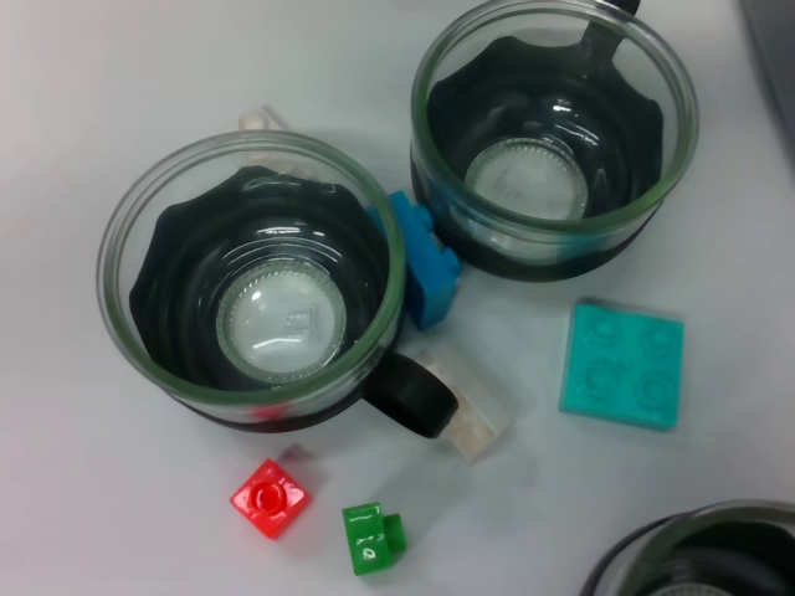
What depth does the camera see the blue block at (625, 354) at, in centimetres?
21.8
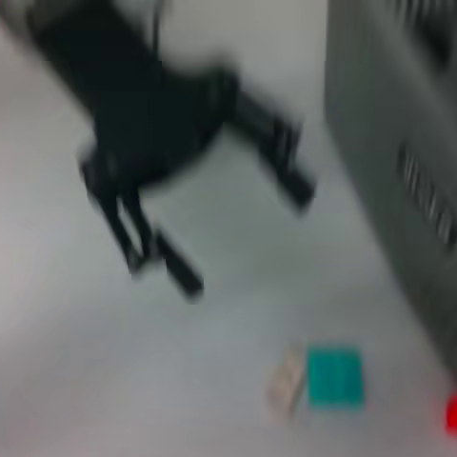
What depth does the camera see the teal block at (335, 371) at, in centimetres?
35.1
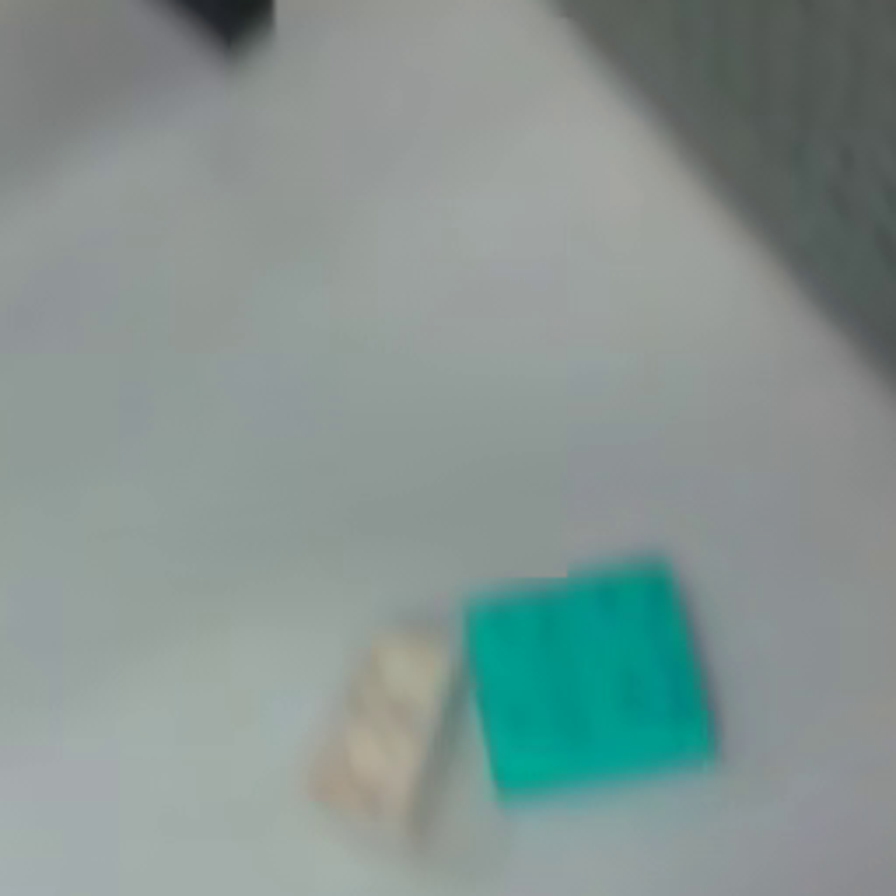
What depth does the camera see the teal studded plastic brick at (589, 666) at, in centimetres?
31.3
